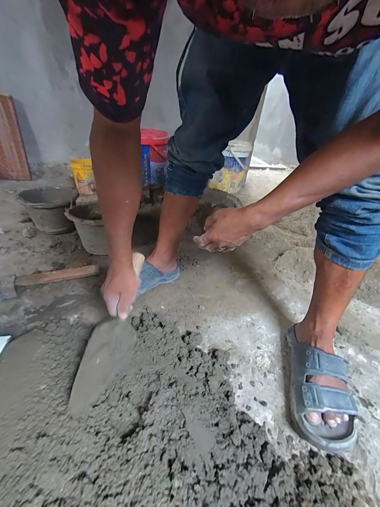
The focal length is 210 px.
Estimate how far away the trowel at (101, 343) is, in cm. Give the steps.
Endpoints: (144, 258), (68, 412)
Physical size ≈ 34.8 cm
Apparent size = √((144 − 68)² + (412 − 258)²) = 172 px
Depth = focal length × physical size / apparent size = 210 × 34.8 / 172 = 42.5 cm
